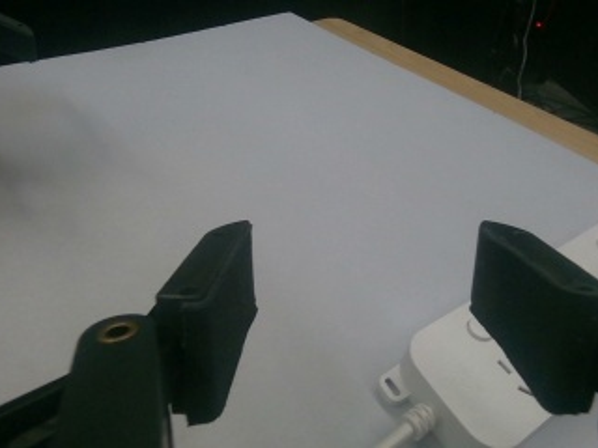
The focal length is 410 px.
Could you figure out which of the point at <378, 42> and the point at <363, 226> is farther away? The point at <378, 42> is further away.
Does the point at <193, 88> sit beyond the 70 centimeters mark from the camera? No
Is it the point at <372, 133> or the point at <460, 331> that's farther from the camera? The point at <372, 133>, I'd say.
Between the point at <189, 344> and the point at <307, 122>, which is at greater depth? That's the point at <307, 122>.
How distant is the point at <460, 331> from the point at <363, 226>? I get 12 centimeters.
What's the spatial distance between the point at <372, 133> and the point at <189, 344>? It comes to 37 centimeters.
